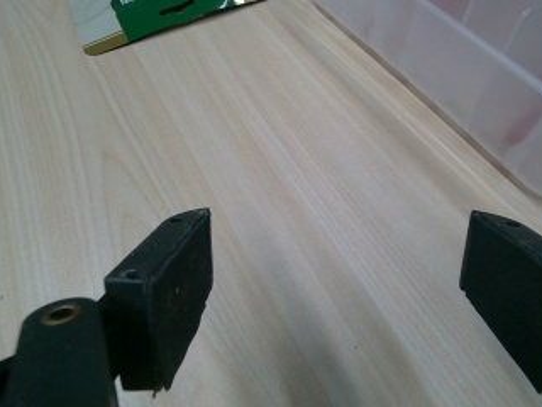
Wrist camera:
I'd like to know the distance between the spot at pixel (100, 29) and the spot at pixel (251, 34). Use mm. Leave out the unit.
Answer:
100
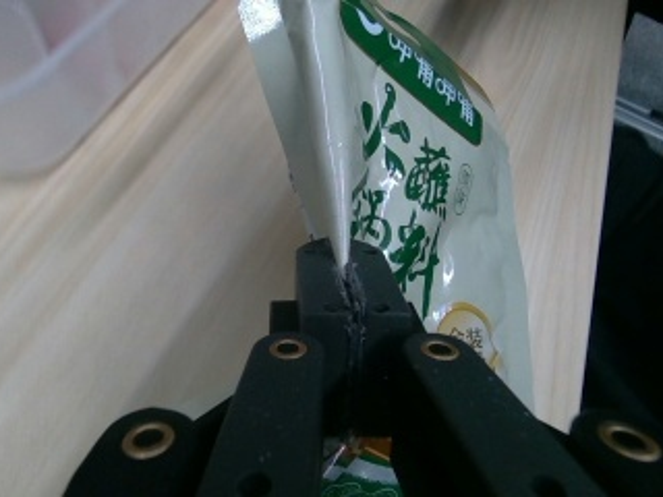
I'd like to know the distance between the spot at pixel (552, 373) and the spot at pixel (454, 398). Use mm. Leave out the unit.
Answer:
139
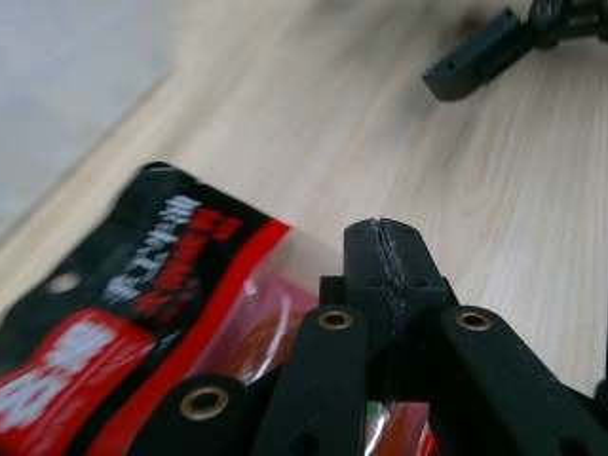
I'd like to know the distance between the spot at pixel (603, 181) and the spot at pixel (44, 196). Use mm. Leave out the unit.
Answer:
253
